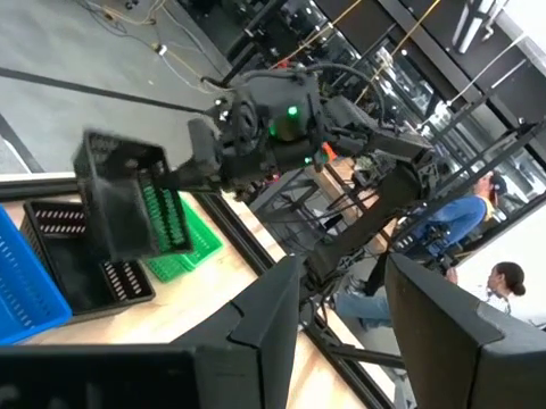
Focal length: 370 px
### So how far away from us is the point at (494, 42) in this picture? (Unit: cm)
355.2 cm

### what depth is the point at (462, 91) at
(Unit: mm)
3601 mm

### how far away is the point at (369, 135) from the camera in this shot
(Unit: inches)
18.7 in

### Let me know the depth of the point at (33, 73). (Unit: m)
2.159 m

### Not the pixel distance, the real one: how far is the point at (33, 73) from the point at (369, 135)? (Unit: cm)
230.6 cm

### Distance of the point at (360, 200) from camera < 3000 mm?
yes

